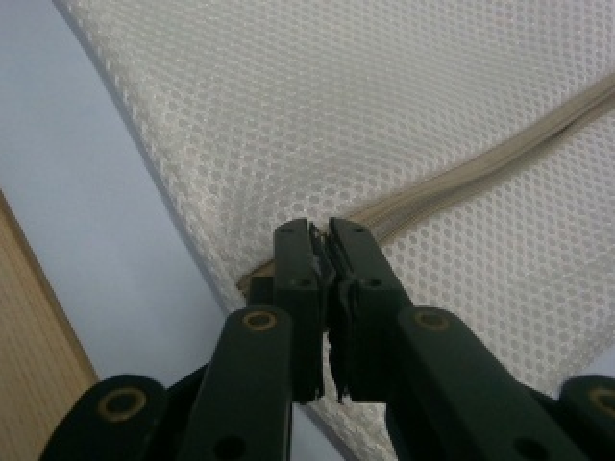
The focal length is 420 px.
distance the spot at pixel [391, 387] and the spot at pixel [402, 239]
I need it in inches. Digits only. 2.0
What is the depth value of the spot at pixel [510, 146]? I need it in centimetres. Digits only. 15.1
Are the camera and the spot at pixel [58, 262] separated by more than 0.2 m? No
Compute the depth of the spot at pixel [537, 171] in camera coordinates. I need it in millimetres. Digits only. 150
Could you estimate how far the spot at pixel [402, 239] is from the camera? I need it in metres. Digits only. 0.115
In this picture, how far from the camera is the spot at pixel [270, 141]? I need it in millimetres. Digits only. 117
